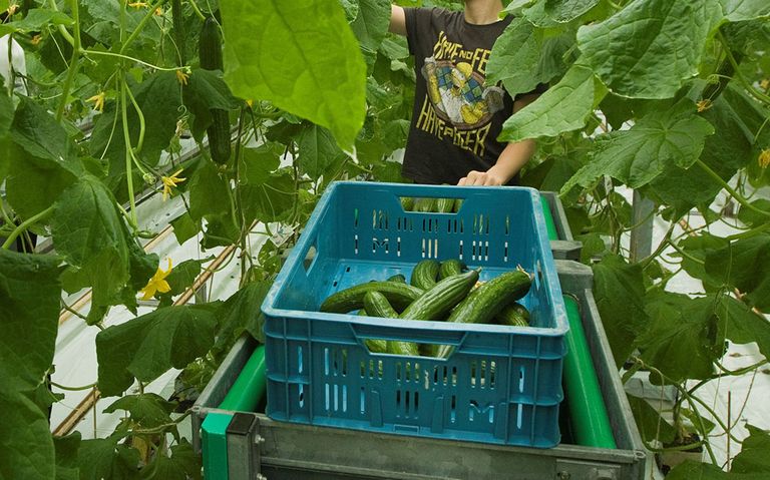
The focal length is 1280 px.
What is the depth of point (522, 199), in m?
2.405
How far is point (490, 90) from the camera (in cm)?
309.4
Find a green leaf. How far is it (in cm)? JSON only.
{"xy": [648, 147], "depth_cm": 192.6}
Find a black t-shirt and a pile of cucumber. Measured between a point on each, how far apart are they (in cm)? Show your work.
Black t-shirt: pixel (453, 96), depth ≈ 318.3 cm
Pile of cucumber: pixel (436, 301), depth ≈ 206.7 cm
Offset across the image ≈ 46.5 cm
Depth offset = 318.3 - 206.7 = 111.6 cm
Distance = √(offset across the image² + depth offset²) = √(46.5² + 111.6²) = 120.9 cm
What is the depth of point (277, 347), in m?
1.828
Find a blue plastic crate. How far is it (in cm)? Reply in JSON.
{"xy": [416, 387], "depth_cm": 180.9}
